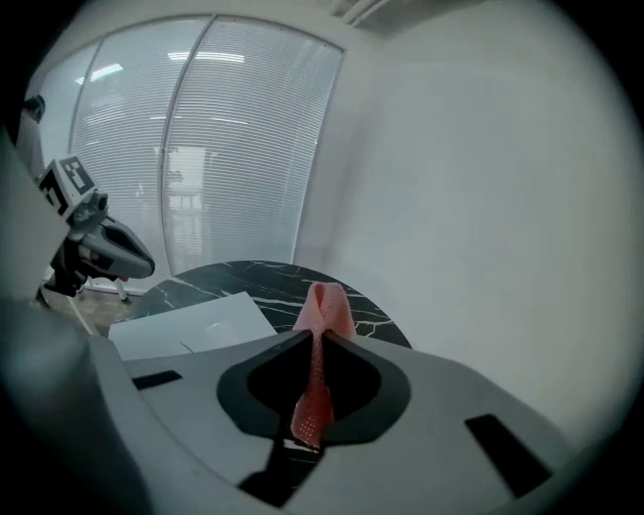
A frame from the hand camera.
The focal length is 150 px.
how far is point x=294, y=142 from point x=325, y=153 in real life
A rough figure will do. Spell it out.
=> twenty-five centimetres
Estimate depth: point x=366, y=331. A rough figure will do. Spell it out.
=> forty-one centimetres
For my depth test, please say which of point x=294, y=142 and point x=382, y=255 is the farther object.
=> point x=294, y=142
